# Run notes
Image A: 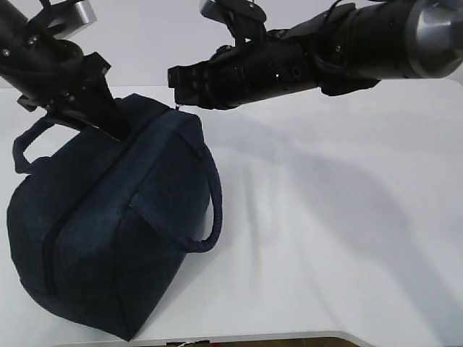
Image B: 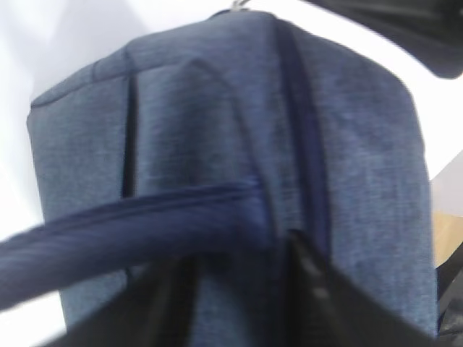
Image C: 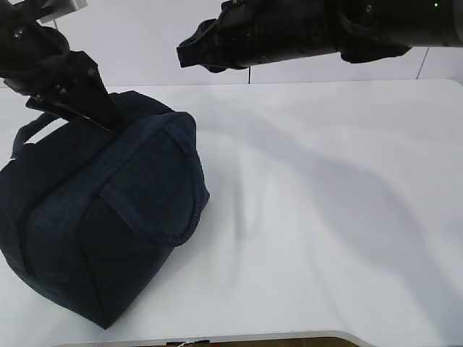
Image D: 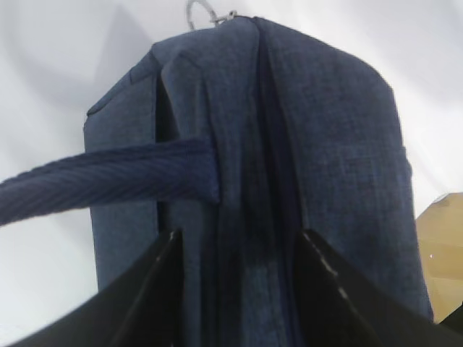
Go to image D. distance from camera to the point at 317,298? approx. 9.2 cm
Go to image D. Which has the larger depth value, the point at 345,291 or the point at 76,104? the point at 76,104
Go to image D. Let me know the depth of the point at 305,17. approx. 34.4 cm
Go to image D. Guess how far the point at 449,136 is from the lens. approx. 41.0 cm
